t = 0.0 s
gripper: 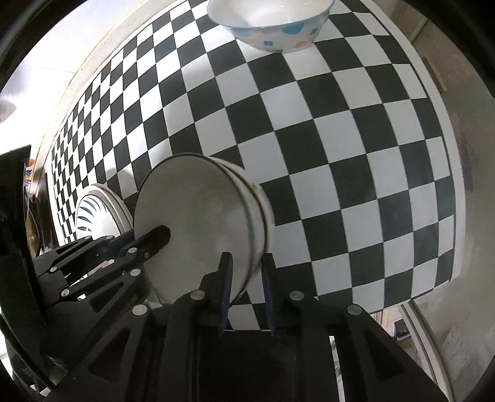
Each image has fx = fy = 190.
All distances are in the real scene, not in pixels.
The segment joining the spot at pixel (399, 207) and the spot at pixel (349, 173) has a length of 6.9 cm.
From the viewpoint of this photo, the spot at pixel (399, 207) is 15.1 cm away.
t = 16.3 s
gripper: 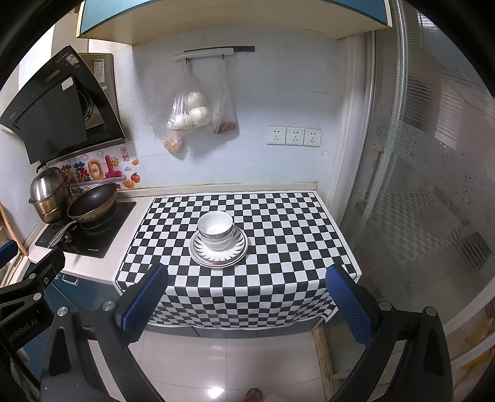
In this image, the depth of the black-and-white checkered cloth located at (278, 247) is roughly 62.5 cm.
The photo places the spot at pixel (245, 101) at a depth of 72.1 cm.
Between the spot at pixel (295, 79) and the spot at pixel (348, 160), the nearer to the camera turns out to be the spot at pixel (295, 79).
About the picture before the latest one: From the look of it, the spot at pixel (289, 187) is 18.5 cm from the camera.
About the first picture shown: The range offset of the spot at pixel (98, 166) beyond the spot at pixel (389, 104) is 14.0 cm.
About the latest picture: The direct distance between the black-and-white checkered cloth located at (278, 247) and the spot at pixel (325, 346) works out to 89.2 cm.
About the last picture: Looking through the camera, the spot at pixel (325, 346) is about 89.5 cm away.
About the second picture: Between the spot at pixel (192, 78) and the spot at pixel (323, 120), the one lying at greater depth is the spot at pixel (323, 120).
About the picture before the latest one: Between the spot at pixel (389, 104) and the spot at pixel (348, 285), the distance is 20.5 cm.
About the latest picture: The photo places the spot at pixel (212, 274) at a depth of 54.0 cm.
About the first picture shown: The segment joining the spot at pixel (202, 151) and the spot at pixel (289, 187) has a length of 10.4 cm.
